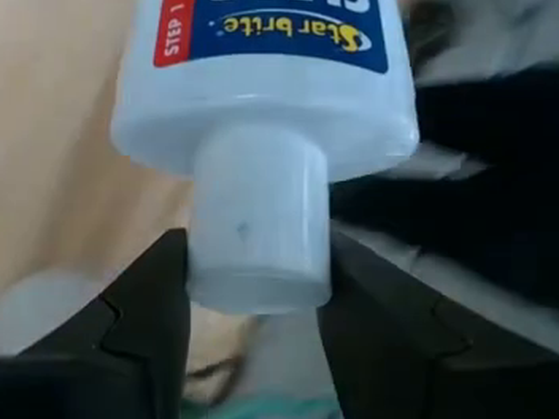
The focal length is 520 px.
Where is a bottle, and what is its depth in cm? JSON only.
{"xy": [264, 105], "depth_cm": 9.2}
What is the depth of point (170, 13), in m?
0.10
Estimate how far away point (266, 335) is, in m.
0.48
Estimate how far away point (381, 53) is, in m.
0.10
